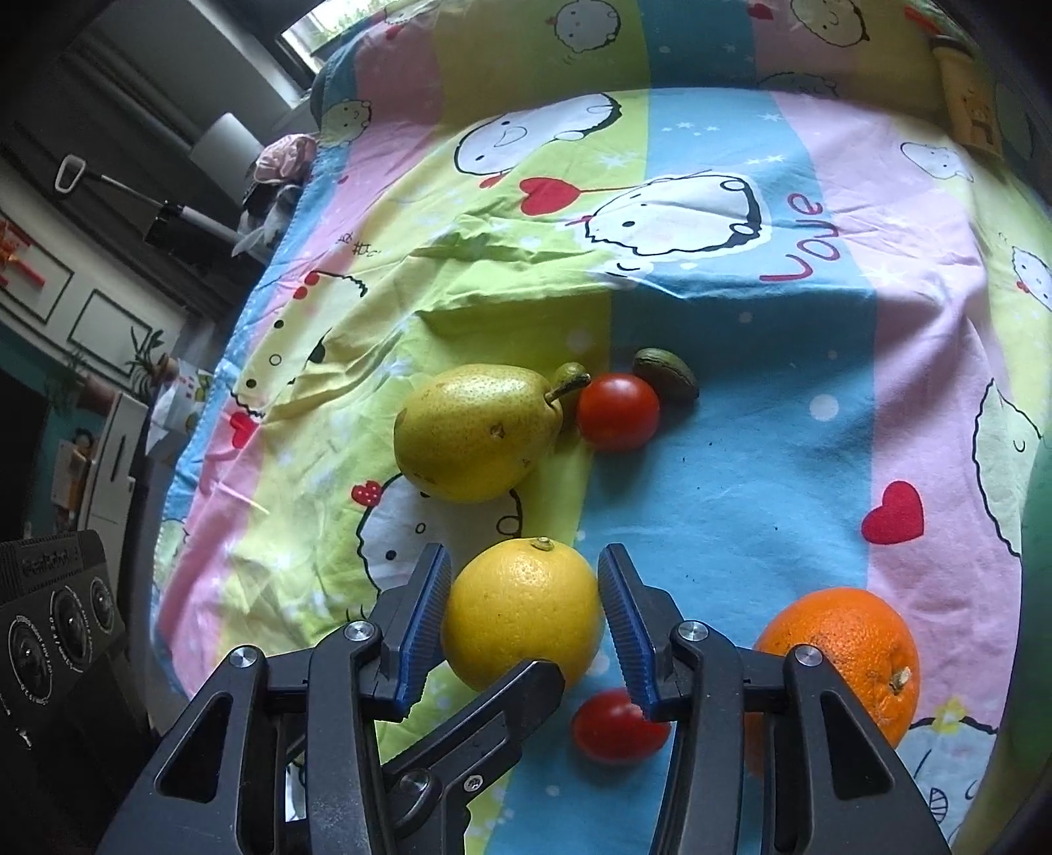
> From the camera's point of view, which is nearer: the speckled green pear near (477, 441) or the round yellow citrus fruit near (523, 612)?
the round yellow citrus fruit
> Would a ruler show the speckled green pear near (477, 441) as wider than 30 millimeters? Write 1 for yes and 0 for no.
1
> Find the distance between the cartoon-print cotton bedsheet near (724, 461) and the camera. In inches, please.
5.7 inches
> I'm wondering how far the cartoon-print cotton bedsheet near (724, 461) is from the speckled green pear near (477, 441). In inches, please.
3.7 inches
